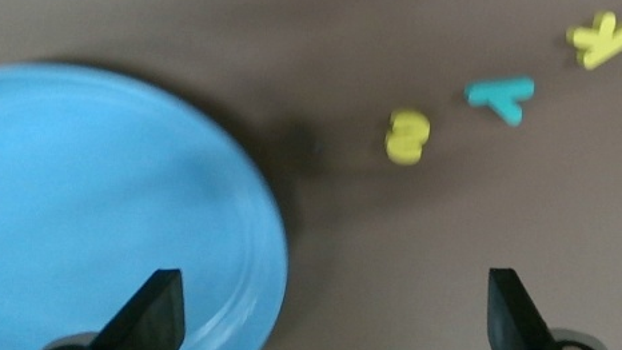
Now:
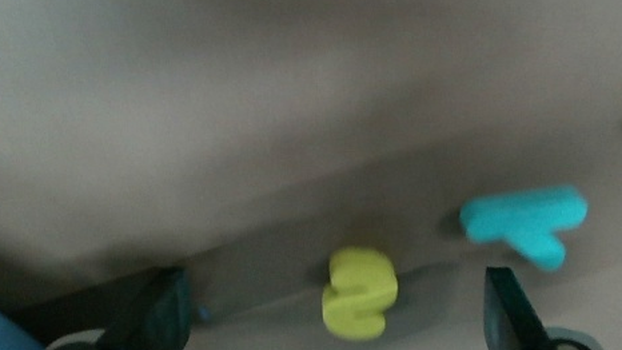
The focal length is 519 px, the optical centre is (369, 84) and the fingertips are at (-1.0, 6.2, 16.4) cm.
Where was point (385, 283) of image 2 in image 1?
[422, 128]
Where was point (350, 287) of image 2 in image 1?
[403, 130]
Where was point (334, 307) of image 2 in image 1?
[393, 143]
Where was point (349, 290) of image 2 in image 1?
[401, 133]
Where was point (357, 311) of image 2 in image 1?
[406, 146]
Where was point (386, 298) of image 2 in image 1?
[422, 138]
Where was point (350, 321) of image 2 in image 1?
[402, 152]
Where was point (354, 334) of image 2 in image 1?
[404, 159]
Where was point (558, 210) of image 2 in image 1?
[518, 89]
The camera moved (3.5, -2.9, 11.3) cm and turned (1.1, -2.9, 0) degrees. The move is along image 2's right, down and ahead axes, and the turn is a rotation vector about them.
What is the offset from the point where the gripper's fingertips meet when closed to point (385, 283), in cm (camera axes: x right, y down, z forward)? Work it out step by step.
Match in image 1: (422, 128)
Lens distortion: small
Corrected for the turn = (422, 128) rotated by (-1.1, 2.9, 0) degrees = (449, 138)
Disparity in y = 138 - 283 = -145 px
Pixels from centre = 138 - 84 = 54 px
Depth = (focal length * move down - pixels from centre * move ahead) / disparity = (519 * (-2.9) - 54 * 11.3) / (-145) = (-1505.1 - 610.2) / (-145) = -2115.3 / (-145) = 14.6 cm
Right of the camera = (x - centre x) * depth / focal length = (385 - 369) * 14.6 / 519 = 0.5 cm
Down from the camera = (y - centre y) * depth / focal length = (283 - 84) * 14.6 / 519 = 5.6 cm
Offset = (right, down, depth) - fingertips = (0.5, 5.6, 14.6) - (-1.0, 6.2, 16.4) = (1.5, -0.6, -1.8) cm
If I closed now, would that point be between the fingertips? yes
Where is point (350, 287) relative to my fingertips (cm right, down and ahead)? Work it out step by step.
Match in image 1: (403, 130)
Lens distortion: small
Corrected for the turn = (403, 130) rotated by (-1.1, 2.9, 0) degrees = (430, 140)
Disparity in y = 140 - 287 = -147 px
Pixels from centre = 140 - 84 = 56 px
Depth = (focal length * move down - pixels from centre * move ahead) / disparity = (519 * (-2.9) - 56 * 11.3) / (-147) = (-1505.1 - 632.8) / (-147) = -2137.9 / (-147) = 14.5 cm
Right of the camera = (x - centre x) * depth / focal length = (350 - 369) * 14.5 / 519 = -0.5 cm
Down from the camera = (y - centre y) * depth / focal length = (287 - 84) * 14.5 / 519 = 5.7 cm
Offset = (right, down, depth) - fingertips = (-0.5, 5.7, 14.5) - (-1.0, 6.2, 16.4) = (0.5, -0.5, -1.9) cm
If I closed now, would that point be between the fingertips? yes
